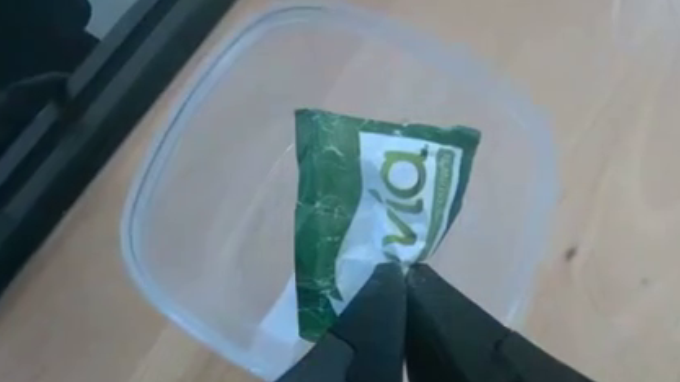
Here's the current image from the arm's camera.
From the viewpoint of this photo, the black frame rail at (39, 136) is 6.8 in away.
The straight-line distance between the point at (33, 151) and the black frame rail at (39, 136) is 0.2 in.
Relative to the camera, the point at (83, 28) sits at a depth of 7.5 in.
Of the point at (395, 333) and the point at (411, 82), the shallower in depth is the point at (395, 333).
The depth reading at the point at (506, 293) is 6.5 in.
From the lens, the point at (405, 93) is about 7.4 in away.
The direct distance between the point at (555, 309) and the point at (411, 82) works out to 3.5 in.
